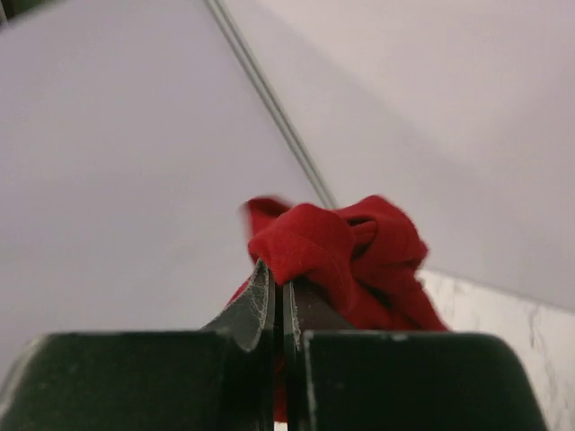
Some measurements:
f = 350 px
Query: What's the distance between the spot at <82, 215> and the spot at <120, 54> (mm)? No need to be exact.
Result: Roughly 336 mm in a straight line.
Query: I'd like the distance from the camera to the spot at <295, 158>. I need it in mm. No need to be exact.
Result: Its depth is about 969 mm.
Query: Can you tell how far the spot at <486, 285> is from the camera (mm)? No need to be exact.
Result: The depth is 798 mm.
Query: Checking: how far is the spot at <82, 215> from my camera right now (mm)? No need to be exact.
Result: I'd say 712 mm.
